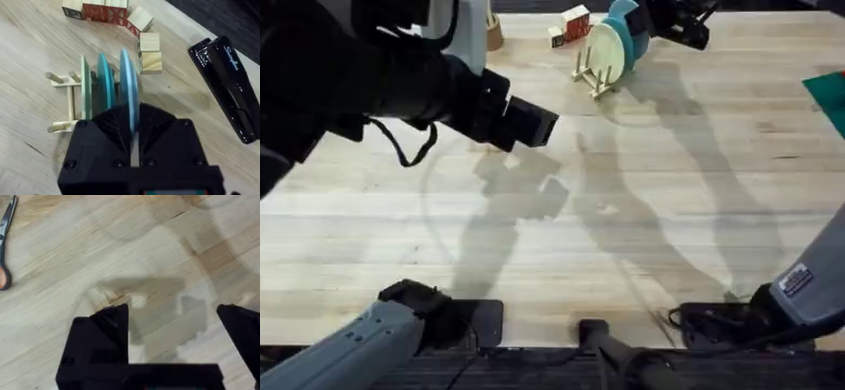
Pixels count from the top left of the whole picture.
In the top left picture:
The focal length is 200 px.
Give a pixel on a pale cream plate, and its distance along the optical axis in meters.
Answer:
(84, 81), 0.207 meters

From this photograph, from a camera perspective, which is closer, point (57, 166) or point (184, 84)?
point (57, 166)

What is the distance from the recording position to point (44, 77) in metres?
0.308

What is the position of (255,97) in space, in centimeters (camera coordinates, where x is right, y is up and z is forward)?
(18.0, 0.0, 28.1)

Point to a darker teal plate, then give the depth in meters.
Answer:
(104, 78), 0.216 meters

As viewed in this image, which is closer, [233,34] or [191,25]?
[191,25]

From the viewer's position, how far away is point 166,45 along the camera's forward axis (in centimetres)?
33.0

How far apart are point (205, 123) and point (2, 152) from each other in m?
0.317

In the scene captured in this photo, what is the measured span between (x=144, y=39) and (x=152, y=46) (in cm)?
1.6

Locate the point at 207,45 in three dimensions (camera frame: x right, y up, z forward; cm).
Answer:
(11.5, 7.7, 29.2)

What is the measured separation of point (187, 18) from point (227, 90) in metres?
0.139

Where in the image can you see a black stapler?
(228, 86)

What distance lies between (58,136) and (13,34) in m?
0.173

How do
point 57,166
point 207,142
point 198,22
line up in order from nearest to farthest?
point 57,166
point 207,142
point 198,22

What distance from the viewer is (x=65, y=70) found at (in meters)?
0.312

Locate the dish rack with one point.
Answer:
(71, 103)

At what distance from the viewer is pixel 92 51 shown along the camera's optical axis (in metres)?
0.318

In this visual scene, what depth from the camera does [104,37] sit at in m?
0.321

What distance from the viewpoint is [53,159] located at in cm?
30.0

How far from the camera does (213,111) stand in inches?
12.93

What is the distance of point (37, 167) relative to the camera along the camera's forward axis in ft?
0.977

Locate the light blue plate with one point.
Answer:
[128,75]
